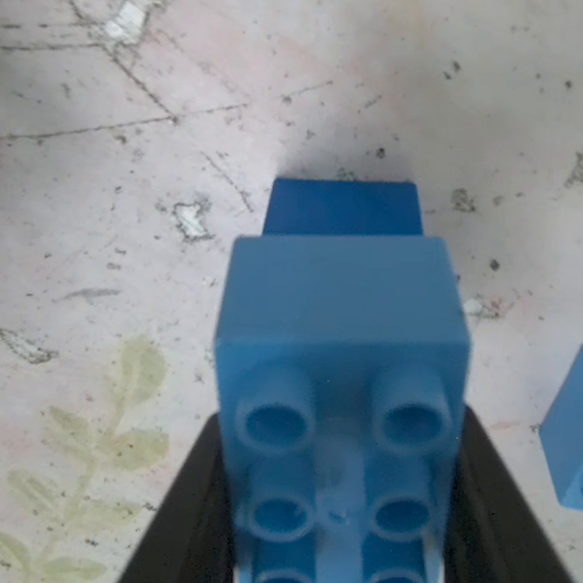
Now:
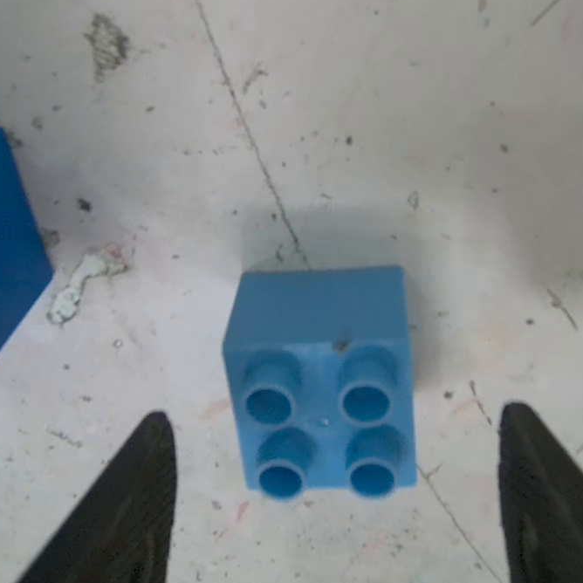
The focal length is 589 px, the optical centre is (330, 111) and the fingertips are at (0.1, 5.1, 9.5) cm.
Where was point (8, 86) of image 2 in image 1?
[492, 169]
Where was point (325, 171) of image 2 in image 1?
out of view
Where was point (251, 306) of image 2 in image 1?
out of view
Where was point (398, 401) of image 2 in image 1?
out of view
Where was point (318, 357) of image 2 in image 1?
out of view
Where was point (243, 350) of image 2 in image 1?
out of view
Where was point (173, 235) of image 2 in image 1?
[549, 303]
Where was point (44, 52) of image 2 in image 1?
[537, 155]
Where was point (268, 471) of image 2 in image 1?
out of view
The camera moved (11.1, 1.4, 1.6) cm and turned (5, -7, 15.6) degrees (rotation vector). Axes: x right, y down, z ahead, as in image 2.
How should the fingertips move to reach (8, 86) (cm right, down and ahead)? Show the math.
In image 1: (492, 169)
Lens distortion: small
Without the rotation = (492, 169) rotated by (-5, 7, -15.6) degrees = (591, 166)
Disparity in x = 591 - 8 = 583 px
Pixels from centre = 591 - 330 = 261 px
Depth = (focal length · move right - pixels from centre · move ahead) / disparity = (589 · 11.1 - 261 · 1.6) / 583 = (6537.9 - 417.6) / 583 = 6120.3 / 583 = 10.5 cm
Right of the camera = (x - centre x) · depth / focal length = (8 - 330) · 10.5 / 589 = -5.7 cm
Down from the camera = (y - centre y) · depth / focal length = (86 - 111) · 10.5 / 589 = -0.4 cm
Offset = (right, down, depth) - fingertips = (-5.7, -0.4, 10.5) - (0.1, 5.1, 9.5) = (-5.8, -5.5, 1.0) cm
Between the fingers? no
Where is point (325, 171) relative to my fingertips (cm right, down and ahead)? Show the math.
In image 1: out of view, so can't triangulate
Estimated depth ≈ 10.8 cm
Right of the camera = (x - centre x) · depth / focal length = (325 - 330) · 10.8 / 589 = -0.1 cm
Down from the camera = (y - centre y) · depth / focal length = (171 - 111) · 10.8 / 589 = 1.1 cm
Offset = (right, down, depth) - fingertips = (-0.1, 1.1, 10.8) - (0.1, 5.1, 9.5) = (-0.2, -4.0, 1.3) cm
Between the fingers? no
